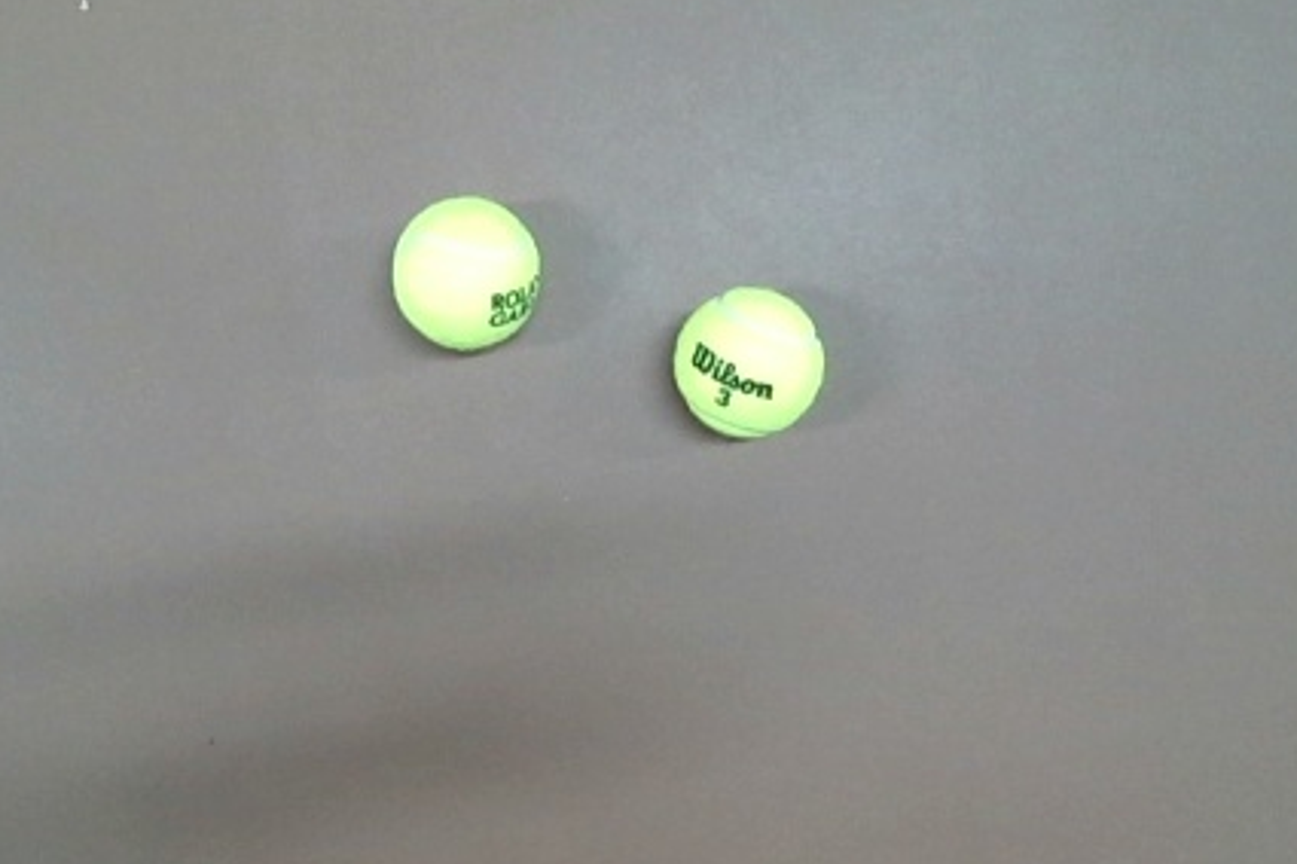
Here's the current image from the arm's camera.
How much jaw opening does the yellow-green tennis ball seen at (465, 254) require? I need it in cm. Digits only.
Answer: 6.4
From this vantage point, how far off is the yellow-green tennis ball seen at (465, 254)? I need it in cm. Digits only.
Answer: 51.3
